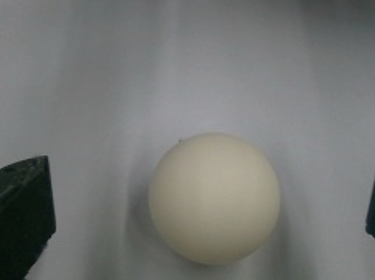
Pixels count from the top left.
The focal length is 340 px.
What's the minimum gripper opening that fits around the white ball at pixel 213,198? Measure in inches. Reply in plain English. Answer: I'd put it at 1.5 in.
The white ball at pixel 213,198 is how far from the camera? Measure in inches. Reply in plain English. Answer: Depth: 3.6 in.
